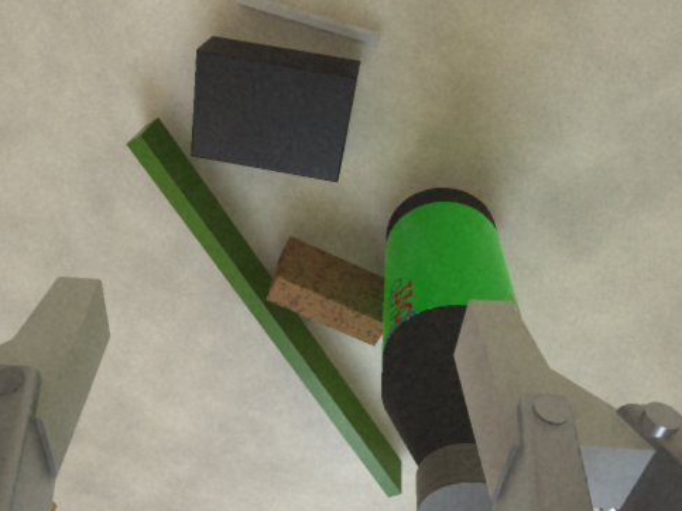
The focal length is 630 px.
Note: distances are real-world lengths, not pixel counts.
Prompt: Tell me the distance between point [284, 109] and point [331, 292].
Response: Around 87 millimeters.

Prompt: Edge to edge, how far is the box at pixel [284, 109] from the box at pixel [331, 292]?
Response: Around 45 millimeters.

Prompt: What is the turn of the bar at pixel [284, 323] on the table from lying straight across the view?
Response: Around 60 degrees.

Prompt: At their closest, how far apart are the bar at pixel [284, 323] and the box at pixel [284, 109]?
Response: Around 15 millimeters.

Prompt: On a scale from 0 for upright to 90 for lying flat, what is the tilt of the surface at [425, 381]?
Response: Around 22 degrees.

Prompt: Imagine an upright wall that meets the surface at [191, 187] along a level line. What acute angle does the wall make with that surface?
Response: Around 0 degrees.

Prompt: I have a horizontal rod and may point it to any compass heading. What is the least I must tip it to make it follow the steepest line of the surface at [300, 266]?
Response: Around 90 degrees.

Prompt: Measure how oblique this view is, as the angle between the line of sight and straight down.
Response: Around 31 degrees.

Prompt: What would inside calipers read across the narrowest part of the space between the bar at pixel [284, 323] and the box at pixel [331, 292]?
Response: Around 10 millimeters.

